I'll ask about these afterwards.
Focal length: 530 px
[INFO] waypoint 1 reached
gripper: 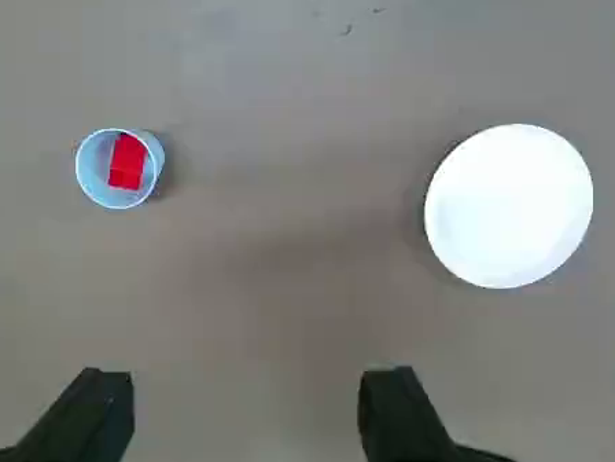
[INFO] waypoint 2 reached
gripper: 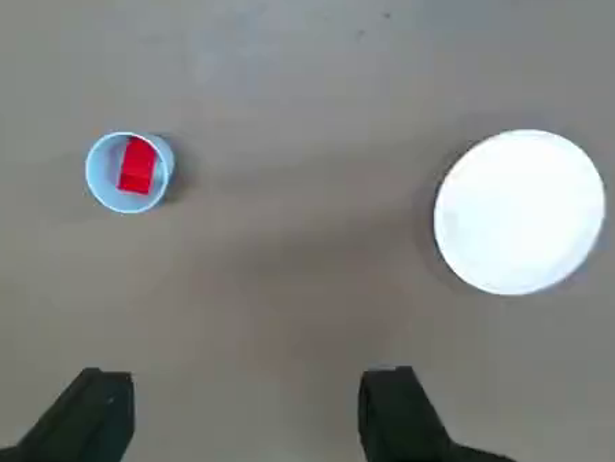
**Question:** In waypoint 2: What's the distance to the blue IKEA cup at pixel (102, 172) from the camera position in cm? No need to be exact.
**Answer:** 51 centimeters

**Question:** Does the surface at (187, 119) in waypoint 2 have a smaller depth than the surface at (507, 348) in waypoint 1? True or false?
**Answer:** true

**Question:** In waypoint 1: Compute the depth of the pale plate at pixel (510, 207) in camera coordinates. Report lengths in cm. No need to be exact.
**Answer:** 59 centimeters

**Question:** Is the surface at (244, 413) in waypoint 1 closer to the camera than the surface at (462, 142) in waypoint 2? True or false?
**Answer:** false

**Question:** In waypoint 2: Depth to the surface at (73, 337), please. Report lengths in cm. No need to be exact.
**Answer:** 62 centimeters

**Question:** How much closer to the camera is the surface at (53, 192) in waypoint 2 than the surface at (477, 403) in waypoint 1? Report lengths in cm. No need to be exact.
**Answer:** 10 centimeters

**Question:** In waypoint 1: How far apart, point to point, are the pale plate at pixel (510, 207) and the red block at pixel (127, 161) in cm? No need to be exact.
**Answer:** 41 centimeters

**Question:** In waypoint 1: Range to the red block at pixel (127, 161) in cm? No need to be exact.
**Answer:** 52 centimeters

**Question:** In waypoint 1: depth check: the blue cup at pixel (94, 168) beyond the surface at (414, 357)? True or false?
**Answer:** false

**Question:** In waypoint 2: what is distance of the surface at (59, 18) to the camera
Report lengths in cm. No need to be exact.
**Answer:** 52 centimeters

